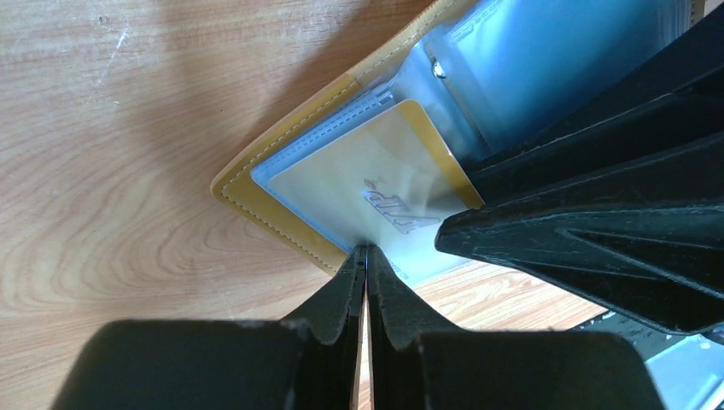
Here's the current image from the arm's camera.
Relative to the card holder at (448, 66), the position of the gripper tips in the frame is lower.
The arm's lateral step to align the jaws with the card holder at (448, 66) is 23 mm to the right.
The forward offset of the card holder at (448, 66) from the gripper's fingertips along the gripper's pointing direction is 12 mm.
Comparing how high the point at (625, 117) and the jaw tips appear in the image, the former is higher.
